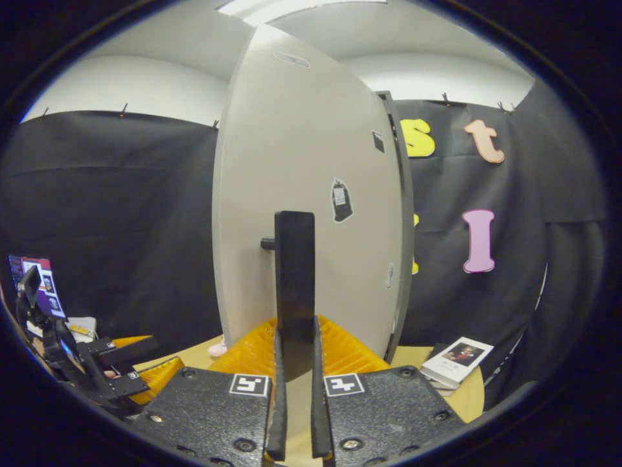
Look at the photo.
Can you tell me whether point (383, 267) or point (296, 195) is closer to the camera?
point (296, 195)
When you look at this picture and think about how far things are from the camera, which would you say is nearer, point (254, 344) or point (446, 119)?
point (254, 344)
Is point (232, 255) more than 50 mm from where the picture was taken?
yes
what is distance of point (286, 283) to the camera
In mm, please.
120 mm
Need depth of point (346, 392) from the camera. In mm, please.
53 mm
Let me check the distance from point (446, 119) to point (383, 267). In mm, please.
986 mm
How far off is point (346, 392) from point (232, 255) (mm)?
104 mm
